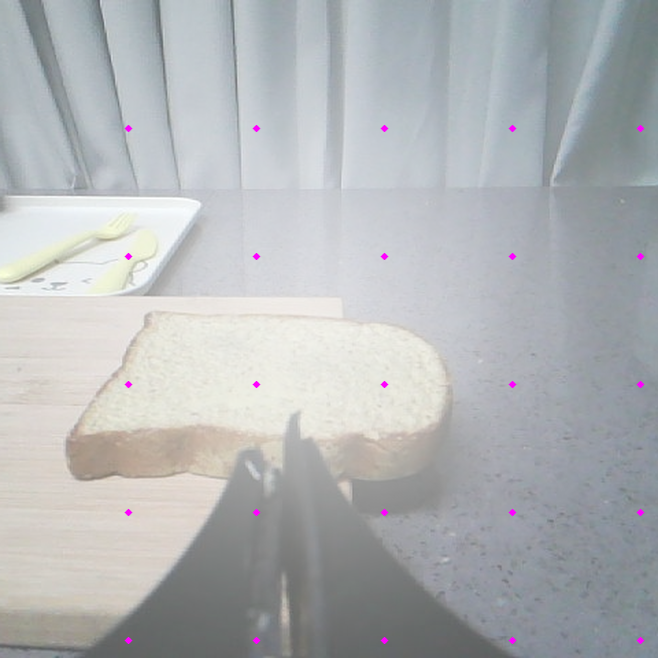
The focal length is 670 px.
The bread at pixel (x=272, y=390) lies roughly 153 mm from the fingertips.
